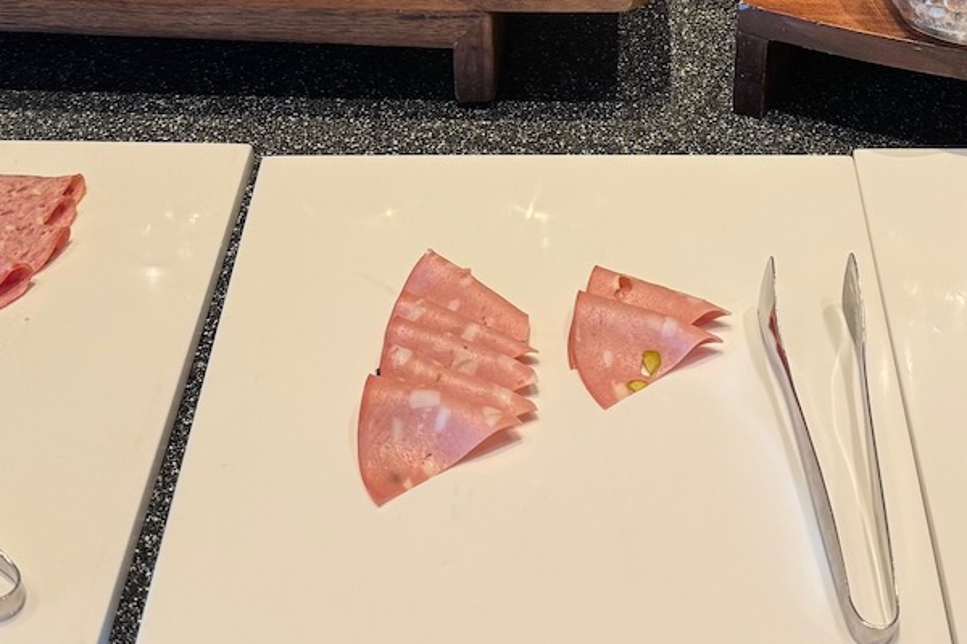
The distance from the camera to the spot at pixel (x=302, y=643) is 69.0 cm.
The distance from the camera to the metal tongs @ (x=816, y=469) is 72.8 cm.
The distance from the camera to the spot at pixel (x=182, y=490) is 73.7 cm.
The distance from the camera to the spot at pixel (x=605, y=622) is 69.4 cm.
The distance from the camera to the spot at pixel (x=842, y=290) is 81.4 cm.
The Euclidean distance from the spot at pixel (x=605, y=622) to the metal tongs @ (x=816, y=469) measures 9.8 cm.
